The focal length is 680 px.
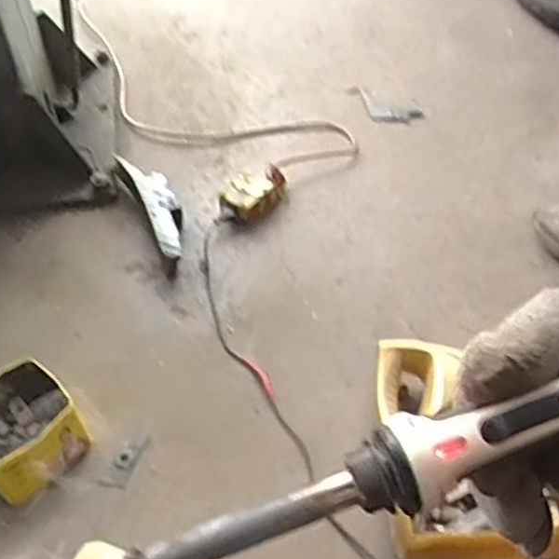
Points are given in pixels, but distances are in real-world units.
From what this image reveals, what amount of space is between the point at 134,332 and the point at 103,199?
31.7 centimetres

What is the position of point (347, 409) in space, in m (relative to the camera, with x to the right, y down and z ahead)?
(0.094, 0.182, 0.938)

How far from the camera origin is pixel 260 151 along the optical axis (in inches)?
52.08

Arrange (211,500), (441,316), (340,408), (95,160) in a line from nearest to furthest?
(211,500)
(340,408)
(441,316)
(95,160)

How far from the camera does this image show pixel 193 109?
145.6 cm

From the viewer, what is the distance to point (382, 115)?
143.1cm

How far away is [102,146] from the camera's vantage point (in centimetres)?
131.4

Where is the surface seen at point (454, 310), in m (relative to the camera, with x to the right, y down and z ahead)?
(0.271, 0.048, 1.043)

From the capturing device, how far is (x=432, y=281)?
3.564 feet

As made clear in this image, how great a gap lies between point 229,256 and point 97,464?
405mm

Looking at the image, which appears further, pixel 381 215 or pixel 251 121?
pixel 251 121

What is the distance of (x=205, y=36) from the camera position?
1656 millimetres

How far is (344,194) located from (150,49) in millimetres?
671

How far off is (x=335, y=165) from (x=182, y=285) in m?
0.39

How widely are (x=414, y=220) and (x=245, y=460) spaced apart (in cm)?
56.2

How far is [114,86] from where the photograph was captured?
4.812 ft

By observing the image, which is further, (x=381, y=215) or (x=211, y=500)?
(x=381, y=215)

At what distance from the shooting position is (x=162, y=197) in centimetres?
115.6

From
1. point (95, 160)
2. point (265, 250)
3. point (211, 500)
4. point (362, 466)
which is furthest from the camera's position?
point (95, 160)

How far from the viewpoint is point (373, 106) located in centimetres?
146.0

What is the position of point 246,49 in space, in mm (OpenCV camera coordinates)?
(-77, -537, 1609)

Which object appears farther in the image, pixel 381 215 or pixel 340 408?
pixel 381 215

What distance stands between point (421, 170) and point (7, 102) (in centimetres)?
75.6
